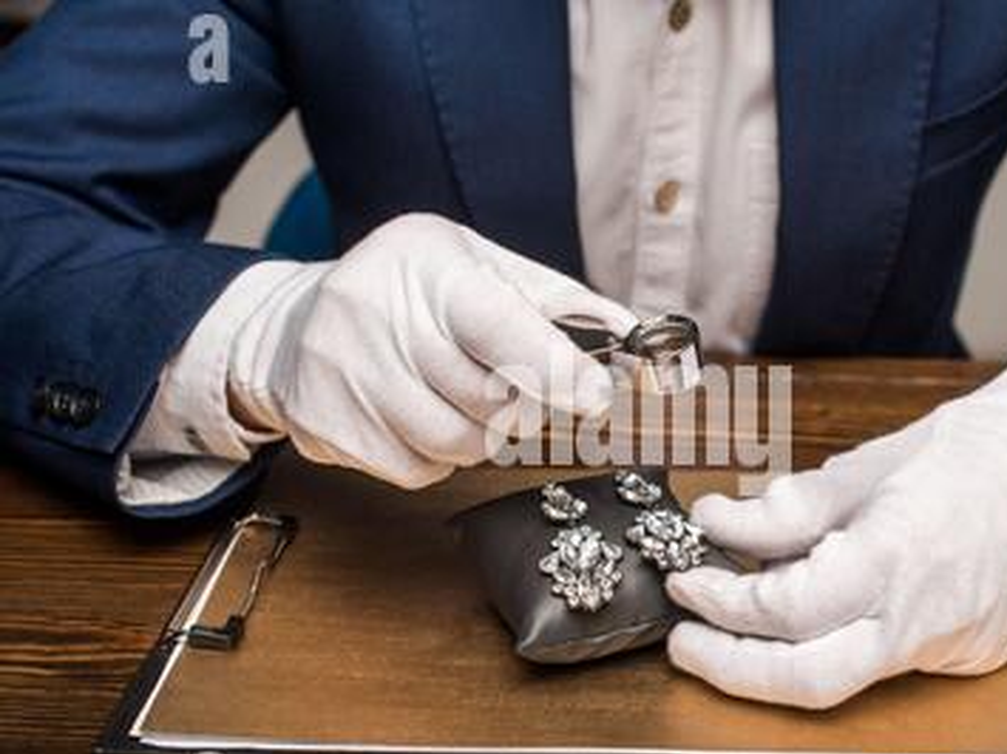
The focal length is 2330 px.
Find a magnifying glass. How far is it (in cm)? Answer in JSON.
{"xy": [645, 350], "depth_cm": 76.3}
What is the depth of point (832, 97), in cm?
94.1
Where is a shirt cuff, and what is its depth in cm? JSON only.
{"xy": [199, 403], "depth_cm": 83.3}
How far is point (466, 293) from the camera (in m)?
0.760
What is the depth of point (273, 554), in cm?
82.8
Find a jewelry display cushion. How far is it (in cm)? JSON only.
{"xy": [529, 588], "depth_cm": 76.2}
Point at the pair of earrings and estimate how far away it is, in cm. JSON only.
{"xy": [602, 556], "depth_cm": 76.6}
